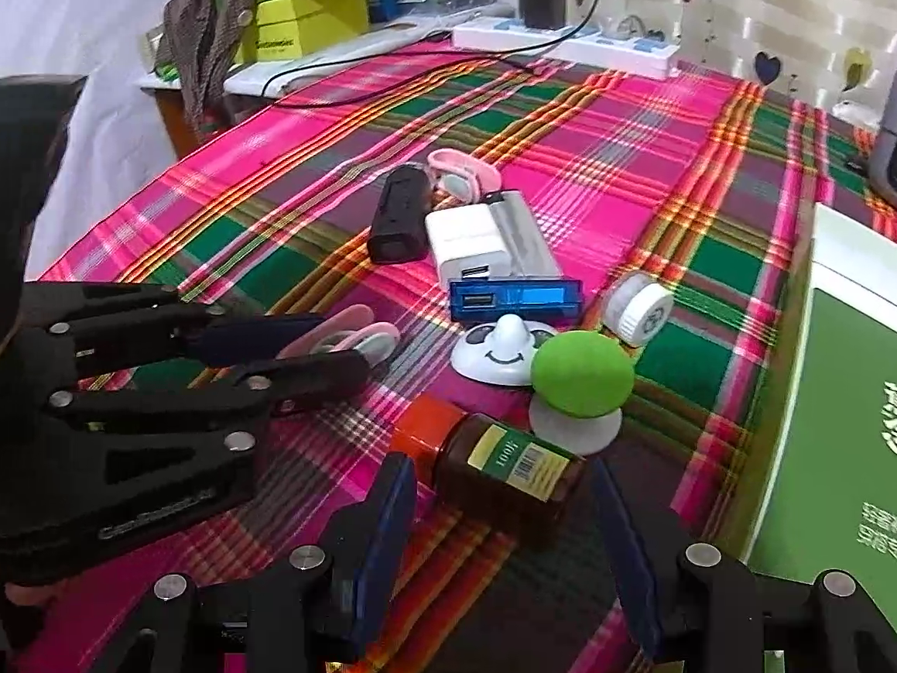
Would the green lid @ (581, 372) have to shift left in the image to move horizontally toward the red cap @ (426, 420)?
=> yes
If I stand where the camera is, which way do I move my hand to go from the red cap @ (426, 420) to the green lid, left or right?
=> right
